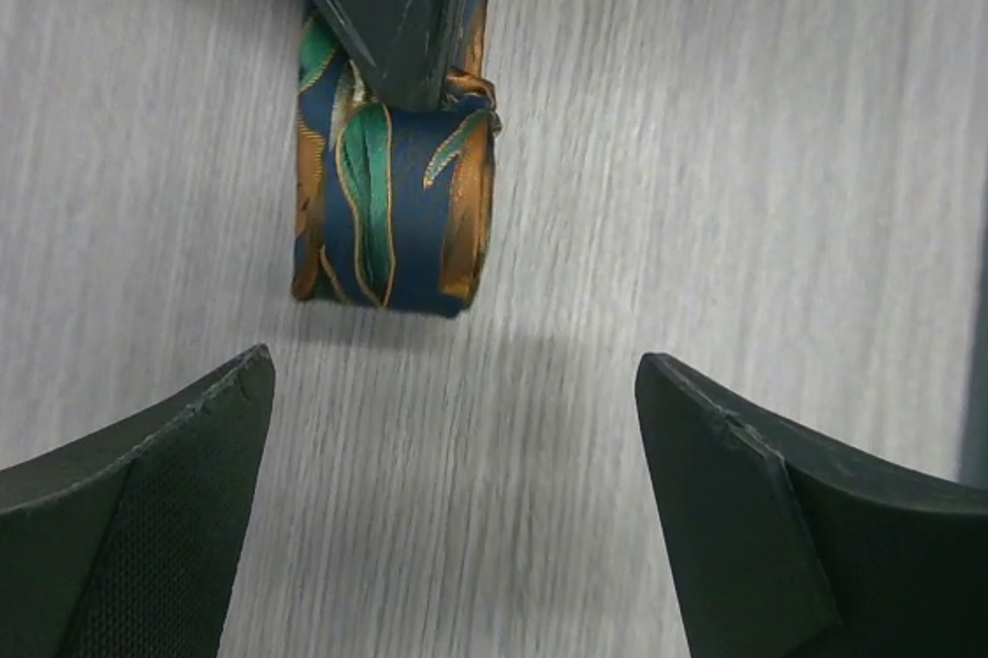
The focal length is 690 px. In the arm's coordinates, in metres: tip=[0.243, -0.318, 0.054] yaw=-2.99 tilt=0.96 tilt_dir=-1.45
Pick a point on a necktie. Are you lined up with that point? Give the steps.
Necktie: pixel (392, 180)
Spot straight below the gripper: (457, 361)
Error right in the image ≈ -0.015 m
Error up in the image ≈ 0.040 m
Image right, in the arm's axes = (cos(yaw), sin(yaw)) = (cos(-2.99), sin(-2.99)) = (-0.989, -0.151)
Image up, in the arm's axes = (-sin(yaw), cos(yaw)) = (0.151, -0.989)
Move = error right × image right + error up × image up = -0.015 × (-0.989, -0.151) + 0.040 × (0.151, -0.989) = (0.021, -0.037) m
New position = tip + move = (0.243, -0.318) + (0.021, -0.037) = (0.264, -0.355) m
Distance to move = √(0.021² + (-0.037)²) = 0.043 m
Lined up (within 0.02 m)? 0.043 ≥ 0.02, so no
